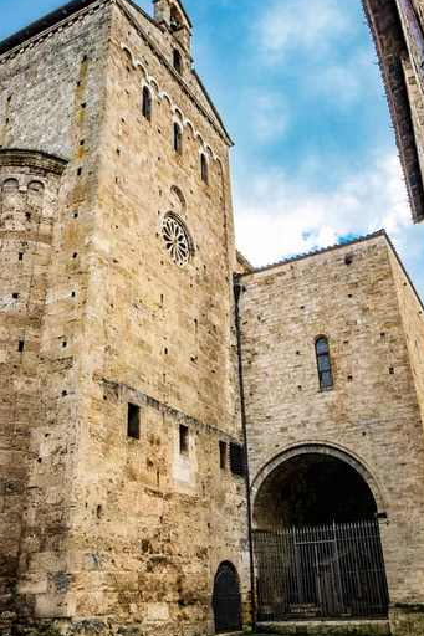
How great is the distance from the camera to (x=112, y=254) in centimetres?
1242

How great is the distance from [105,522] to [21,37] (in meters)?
14.0

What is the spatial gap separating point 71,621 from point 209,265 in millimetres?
10354

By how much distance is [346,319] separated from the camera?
15569 mm

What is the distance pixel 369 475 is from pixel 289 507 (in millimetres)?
3771

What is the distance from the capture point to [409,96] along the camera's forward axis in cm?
992

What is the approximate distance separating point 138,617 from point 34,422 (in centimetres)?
395

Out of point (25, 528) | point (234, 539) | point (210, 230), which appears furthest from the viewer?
point (210, 230)

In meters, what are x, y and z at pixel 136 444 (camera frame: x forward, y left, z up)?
(11.65, 1.52, -2.52)

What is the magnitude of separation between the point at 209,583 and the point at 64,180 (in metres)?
9.51

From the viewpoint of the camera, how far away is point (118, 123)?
13977 millimetres

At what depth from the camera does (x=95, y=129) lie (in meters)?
13.2

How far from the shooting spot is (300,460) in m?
15.3

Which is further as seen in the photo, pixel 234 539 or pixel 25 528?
pixel 234 539

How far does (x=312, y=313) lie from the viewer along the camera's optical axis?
1620cm

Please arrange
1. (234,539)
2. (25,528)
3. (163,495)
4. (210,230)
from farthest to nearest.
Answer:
(210,230)
(234,539)
(163,495)
(25,528)

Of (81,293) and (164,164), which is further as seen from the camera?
(164,164)

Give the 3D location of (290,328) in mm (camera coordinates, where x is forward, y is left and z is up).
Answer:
(16410, -2217, -295)

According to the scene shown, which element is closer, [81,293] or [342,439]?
[81,293]

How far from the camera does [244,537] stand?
48.3ft

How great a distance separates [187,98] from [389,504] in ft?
43.7

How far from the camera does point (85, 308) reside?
441 inches

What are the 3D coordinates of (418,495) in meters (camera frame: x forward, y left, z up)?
(13.05, -4.60, -3.94)
